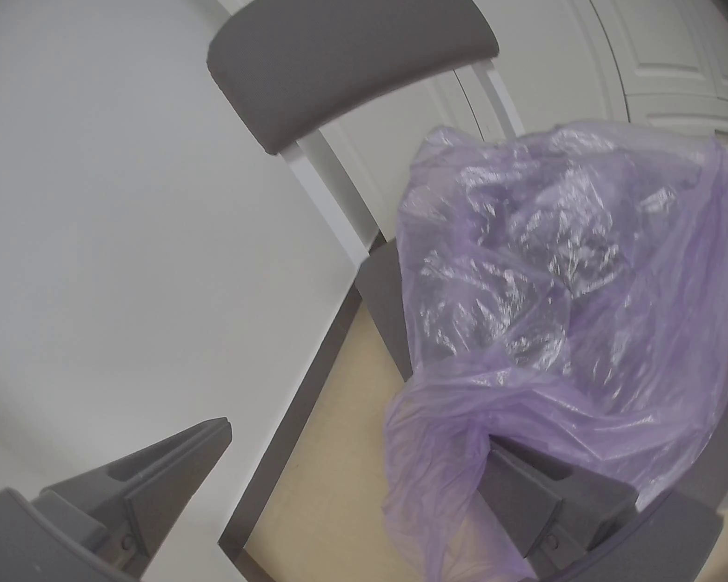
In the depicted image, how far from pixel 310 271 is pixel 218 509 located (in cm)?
77.7

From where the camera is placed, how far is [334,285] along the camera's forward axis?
91.2cm

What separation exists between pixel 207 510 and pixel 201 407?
0.937ft

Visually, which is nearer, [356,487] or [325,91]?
[325,91]

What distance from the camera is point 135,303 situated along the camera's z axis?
1.223 feet

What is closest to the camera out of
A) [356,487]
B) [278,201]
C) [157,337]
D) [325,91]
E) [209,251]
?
[325,91]

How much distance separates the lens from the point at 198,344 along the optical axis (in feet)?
1.562

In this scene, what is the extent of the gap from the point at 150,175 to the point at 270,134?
45.6cm

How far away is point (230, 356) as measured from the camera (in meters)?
0.540

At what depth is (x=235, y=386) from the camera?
0.531 meters

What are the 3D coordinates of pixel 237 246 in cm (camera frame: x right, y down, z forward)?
(-34.5, -12.8, 60.6)

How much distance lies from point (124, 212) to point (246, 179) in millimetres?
358

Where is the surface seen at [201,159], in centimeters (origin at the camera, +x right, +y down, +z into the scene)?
(-44.0, -37.6, 53.4)

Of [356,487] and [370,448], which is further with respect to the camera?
[370,448]

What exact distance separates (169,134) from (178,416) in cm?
72.5

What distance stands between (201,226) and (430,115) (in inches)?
25.44

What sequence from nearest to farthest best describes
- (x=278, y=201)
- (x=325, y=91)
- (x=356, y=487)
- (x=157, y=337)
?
(x=325, y=91) < (x=157, y=337) < (x=356, y=487) < (x=278, y=201)

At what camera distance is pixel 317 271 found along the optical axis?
2.782 feet

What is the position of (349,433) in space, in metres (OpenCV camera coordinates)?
(-0.033, 0.391, 0.595)

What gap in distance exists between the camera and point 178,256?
0.467m

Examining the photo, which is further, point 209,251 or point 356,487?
point 209,251

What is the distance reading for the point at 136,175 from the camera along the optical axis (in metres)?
0.385

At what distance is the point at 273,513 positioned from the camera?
18.73 inches
